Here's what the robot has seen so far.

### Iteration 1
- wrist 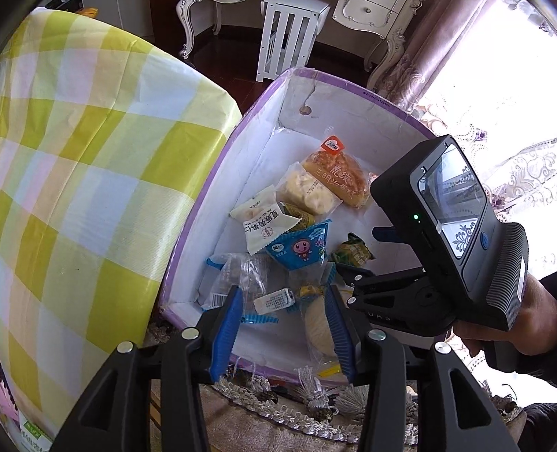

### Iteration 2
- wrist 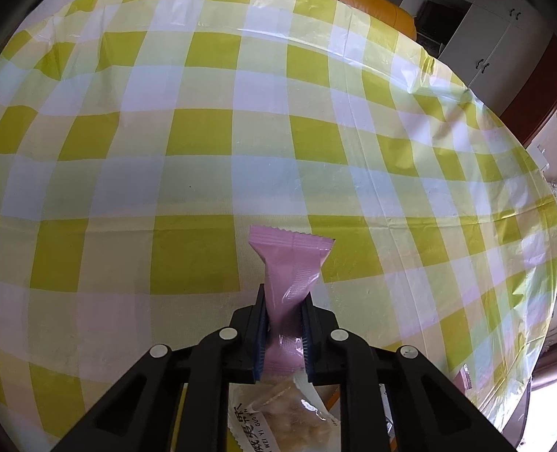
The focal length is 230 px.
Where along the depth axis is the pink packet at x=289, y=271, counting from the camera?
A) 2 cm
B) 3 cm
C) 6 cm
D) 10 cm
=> D)
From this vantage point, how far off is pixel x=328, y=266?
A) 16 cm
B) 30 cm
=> A)
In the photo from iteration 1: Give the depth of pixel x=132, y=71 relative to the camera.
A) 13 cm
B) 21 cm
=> A)
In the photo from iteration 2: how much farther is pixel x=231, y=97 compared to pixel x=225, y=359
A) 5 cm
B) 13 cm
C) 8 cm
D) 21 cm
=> B)
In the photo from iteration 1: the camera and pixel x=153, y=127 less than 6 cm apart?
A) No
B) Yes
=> A)
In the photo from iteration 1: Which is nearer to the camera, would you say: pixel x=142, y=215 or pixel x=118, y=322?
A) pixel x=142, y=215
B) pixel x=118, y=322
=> B)
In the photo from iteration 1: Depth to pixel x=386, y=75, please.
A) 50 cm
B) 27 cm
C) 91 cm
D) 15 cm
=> C)
